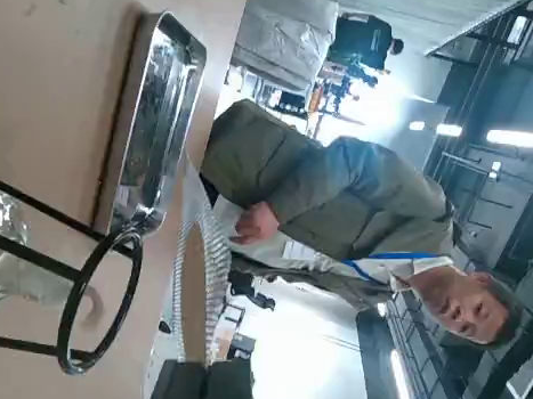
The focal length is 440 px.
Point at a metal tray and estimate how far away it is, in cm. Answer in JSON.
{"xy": [161, 86], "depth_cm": 53.5}
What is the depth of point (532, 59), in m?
5.315
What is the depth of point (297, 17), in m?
1.593
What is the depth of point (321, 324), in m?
7.132
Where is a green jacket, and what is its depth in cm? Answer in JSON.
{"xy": [349, 200], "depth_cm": 103.9}
